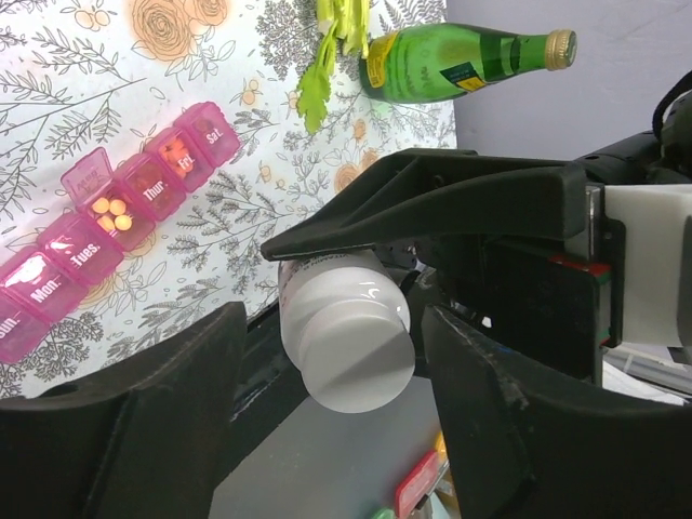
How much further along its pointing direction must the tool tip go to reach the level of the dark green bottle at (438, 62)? 28.3 cm.
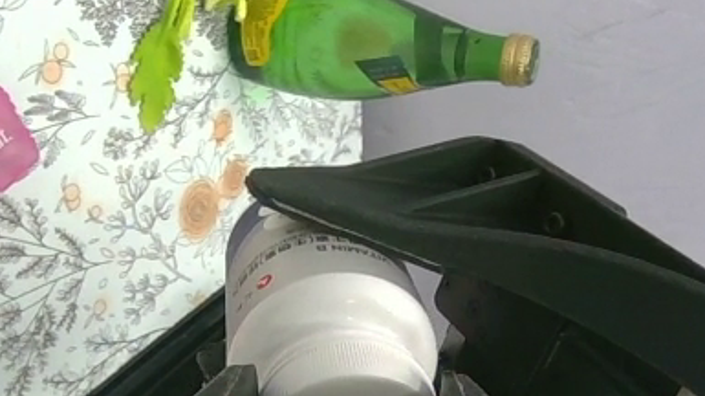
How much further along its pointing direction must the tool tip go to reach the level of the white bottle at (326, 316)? 1.5 cm.
